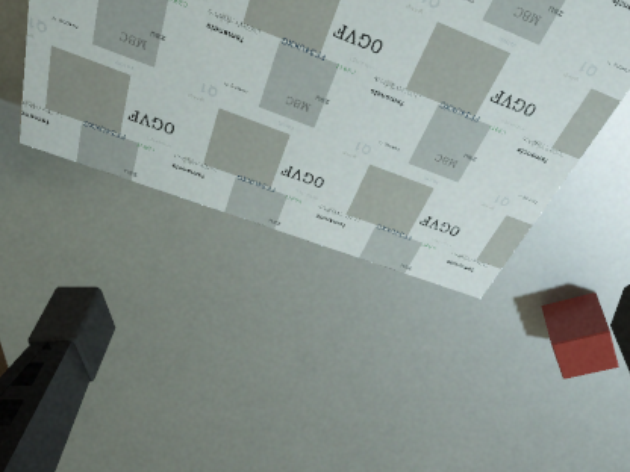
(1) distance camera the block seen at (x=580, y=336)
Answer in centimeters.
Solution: It's roughly 35 cm from the lens.
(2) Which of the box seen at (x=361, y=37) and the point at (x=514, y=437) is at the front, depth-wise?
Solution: The box seen at (x=361, y=37), by the look of it.
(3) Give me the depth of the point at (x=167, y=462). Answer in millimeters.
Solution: Estimated at 538 mm.
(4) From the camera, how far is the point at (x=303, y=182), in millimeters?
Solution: I'd say 312 mm.
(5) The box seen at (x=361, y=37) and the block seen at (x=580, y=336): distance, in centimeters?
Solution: The distance is about 22 cm.
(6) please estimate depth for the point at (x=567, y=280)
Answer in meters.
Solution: 0.37 m or so.
